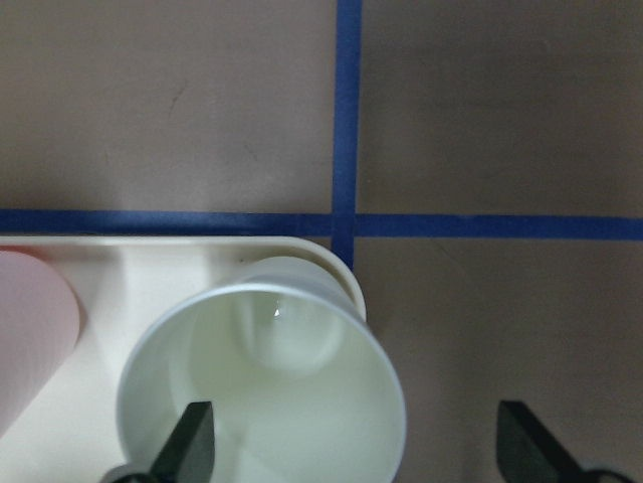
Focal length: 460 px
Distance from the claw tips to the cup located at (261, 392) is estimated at 0.047 m.
